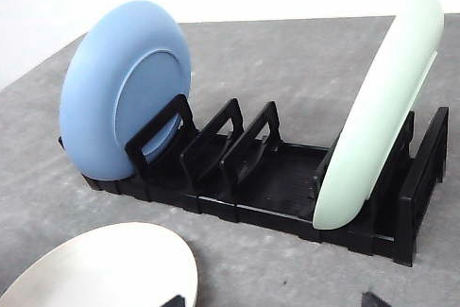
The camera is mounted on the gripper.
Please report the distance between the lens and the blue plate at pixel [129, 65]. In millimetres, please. 402 millimetres
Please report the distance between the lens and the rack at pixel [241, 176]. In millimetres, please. 436 millimetres
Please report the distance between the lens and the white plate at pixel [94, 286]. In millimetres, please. 420 millimetres
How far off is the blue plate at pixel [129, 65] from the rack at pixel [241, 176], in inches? 5.8 inches
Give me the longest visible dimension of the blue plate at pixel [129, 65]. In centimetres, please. 17.5 centimetres
